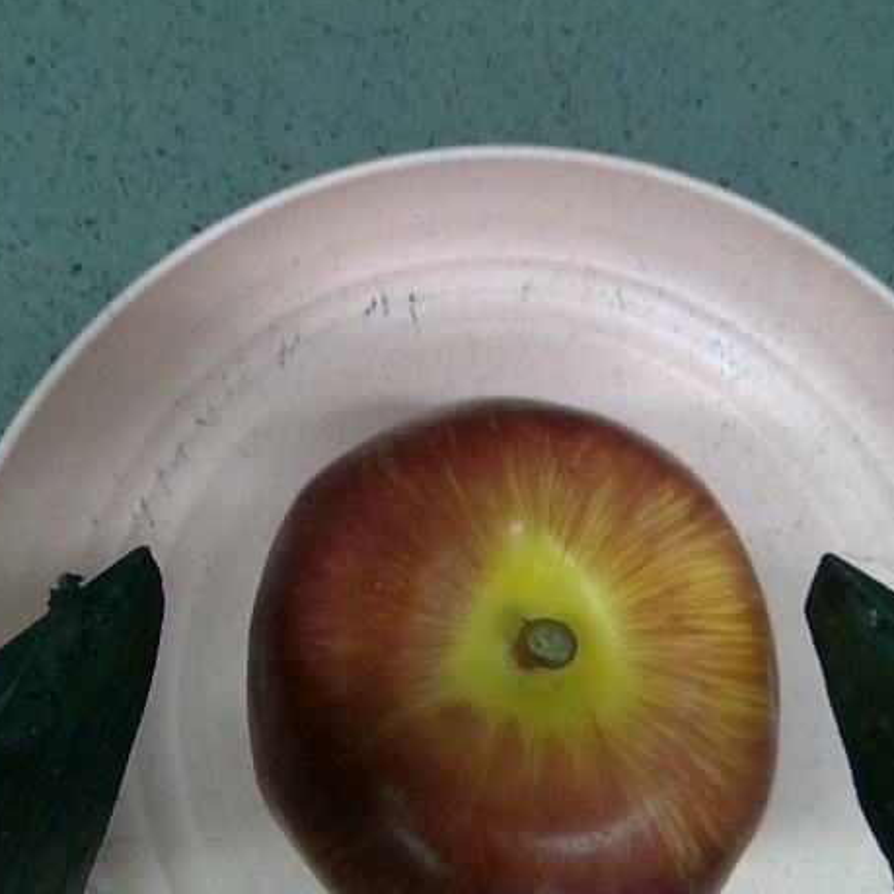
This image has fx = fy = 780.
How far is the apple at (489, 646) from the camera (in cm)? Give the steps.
True size ≈ 6.7 cm
Endpoints: (250, 646), (772, 646)
Size in the image = 772 - 250 = 522 px
Distance from the camera = focal length * true size / size in the image = 780 * 6.7 / 522 = 10.0 cm
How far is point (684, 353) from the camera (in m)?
0.185
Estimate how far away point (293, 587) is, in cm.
10.0
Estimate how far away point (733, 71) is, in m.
0.226
